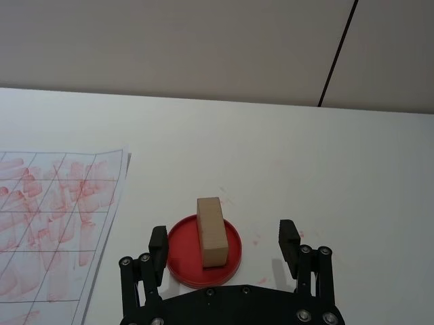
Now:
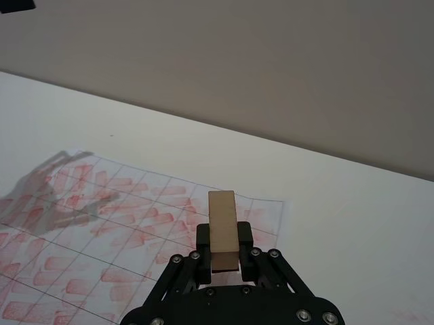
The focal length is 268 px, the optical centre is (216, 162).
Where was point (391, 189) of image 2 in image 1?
[221, 120]
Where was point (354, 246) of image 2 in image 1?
[186, 173]
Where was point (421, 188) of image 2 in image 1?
[245, 115]
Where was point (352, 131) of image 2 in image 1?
[185, 76]
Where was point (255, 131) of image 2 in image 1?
[101, 92]
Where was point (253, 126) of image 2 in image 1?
[97, 87]
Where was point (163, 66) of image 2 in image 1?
out of view
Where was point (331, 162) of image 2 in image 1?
[172, 108]
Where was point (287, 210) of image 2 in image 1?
[128, 157]
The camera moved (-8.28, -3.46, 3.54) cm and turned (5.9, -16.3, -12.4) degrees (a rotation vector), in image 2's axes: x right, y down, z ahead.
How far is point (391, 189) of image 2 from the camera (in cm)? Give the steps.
In image 1: (221, 120)
Lens distortion: small
Corrected for the turn = (221, 120) rotated by (-5.9, 16.3, 12.4) degrees = (305, 157)
Disparity in x = 305 − 391 = -86 px
Pixels from centre = 305 − 216 = 89 px
Depth = (focal length × move right − pixels from centre × move ahead) ÷ disparity = (268 × (-8.28) − 89 × 3.54) ÷ (-86) = (-2219.04 − 315.06) ÷ (-86) = -2534.1 ÷ (-86) = 29.5 cm
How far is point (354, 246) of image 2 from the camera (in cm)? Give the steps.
In image 1: (186, 173)
Lens distortion: small
Corrected for the turn = (186, 173) rotated by (-5.9, 16.3, 12.4) degrees = (258, 203)
Disparity in x = 258 − 354 = -96 px
Pixels from centre = 258 − 216 = 42 px
Depth = (focal length × move right − pixels from centre × move ahead) ÷ disparity = (268 × (-8.28) − 42 × 3.54) ÷ (-96) = (-2219.04 − 148.68) ÷ (-96) = -2367.72 ÷ (-96) = 24.7 cm
